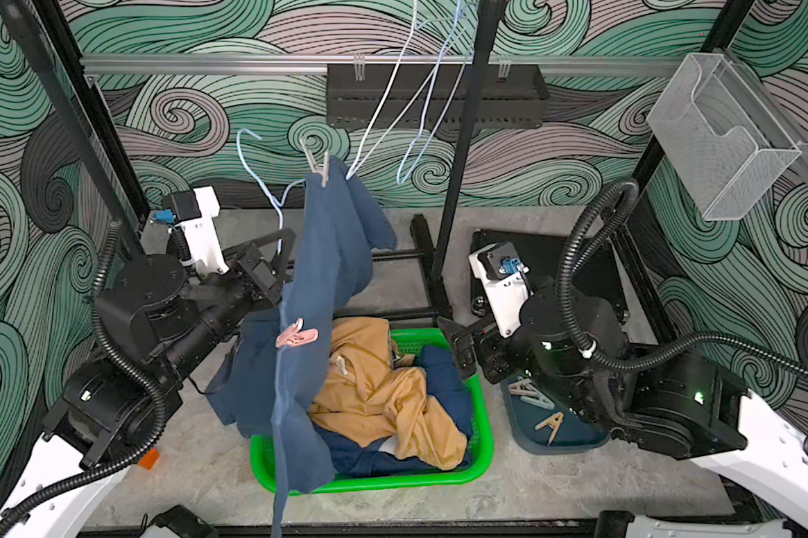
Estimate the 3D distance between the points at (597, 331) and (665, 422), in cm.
9.0
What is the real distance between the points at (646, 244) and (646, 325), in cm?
24.1
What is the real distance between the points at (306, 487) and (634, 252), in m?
0.960
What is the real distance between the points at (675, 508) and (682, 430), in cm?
56.8
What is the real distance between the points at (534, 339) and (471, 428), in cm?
46.5
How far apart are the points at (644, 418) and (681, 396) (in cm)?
3.2
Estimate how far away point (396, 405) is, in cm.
76.8
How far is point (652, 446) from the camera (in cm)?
40.0
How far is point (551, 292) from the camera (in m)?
0.437
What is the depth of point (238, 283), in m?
0.509
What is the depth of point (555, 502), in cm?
81.6
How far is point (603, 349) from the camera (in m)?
0.395
